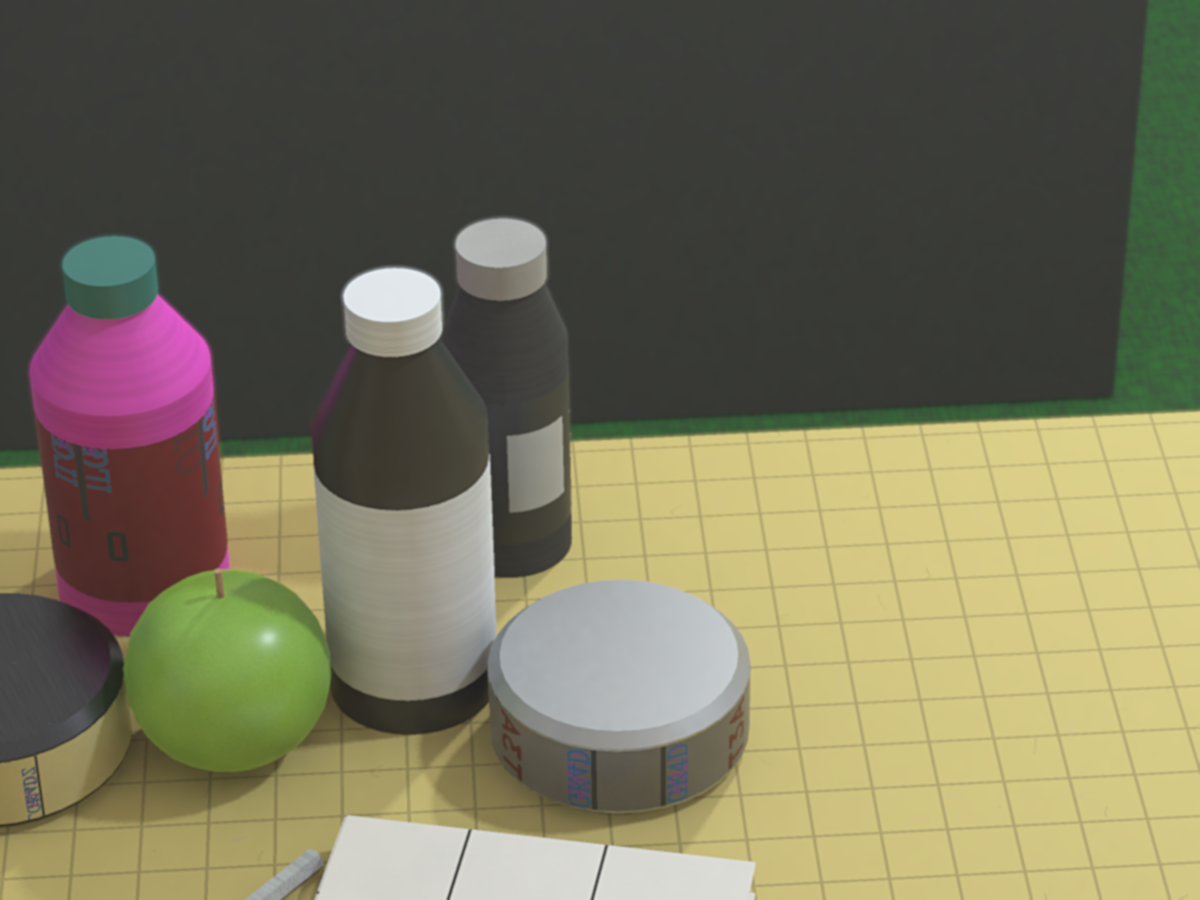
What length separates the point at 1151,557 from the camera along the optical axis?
1.243m

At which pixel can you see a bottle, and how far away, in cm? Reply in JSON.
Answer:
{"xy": [126, 438], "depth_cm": 116.5}

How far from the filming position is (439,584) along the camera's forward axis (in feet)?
3.730

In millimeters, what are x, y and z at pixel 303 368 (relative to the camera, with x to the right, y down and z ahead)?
(-217, -60, 2605)

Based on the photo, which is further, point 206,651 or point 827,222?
point 827,222

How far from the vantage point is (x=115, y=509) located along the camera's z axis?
46.54 inches

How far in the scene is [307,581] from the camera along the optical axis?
4.061 feet

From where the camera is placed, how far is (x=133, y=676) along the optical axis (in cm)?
113.4

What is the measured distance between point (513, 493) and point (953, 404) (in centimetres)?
147.8

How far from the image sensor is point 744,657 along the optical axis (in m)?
1.149

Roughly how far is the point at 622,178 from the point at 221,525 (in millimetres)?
1337

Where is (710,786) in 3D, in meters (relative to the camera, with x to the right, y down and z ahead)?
(0.035, 0.108, 1.141)

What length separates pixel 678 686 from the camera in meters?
1.134

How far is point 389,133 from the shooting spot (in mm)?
2493

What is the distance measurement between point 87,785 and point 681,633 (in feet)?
0.647

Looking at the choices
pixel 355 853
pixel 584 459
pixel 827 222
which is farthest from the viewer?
pixel 827 222

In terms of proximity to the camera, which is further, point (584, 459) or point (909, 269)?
point (909, 269)

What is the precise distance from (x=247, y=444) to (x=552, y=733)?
5.050ft
